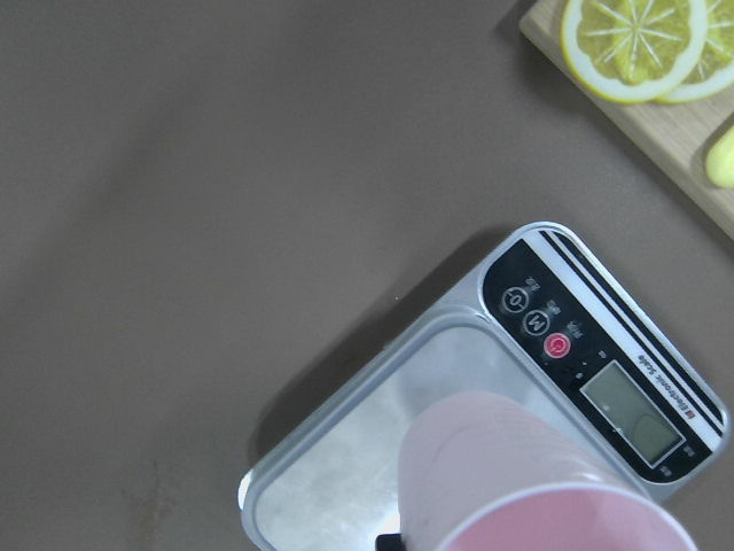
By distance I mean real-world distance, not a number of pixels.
Measure the straight-line distance from the spot at pixel 149,26 to the spot at pixel 185,20. 17 mm
Depth reading at the spot at pixel 45,145? 252 mm
The spot at pixel 413,404 is how far from the camera? 232 mm
Tell me how far into the scene the spot at pixel 610,459 sits, measured from the camera. 237 mm
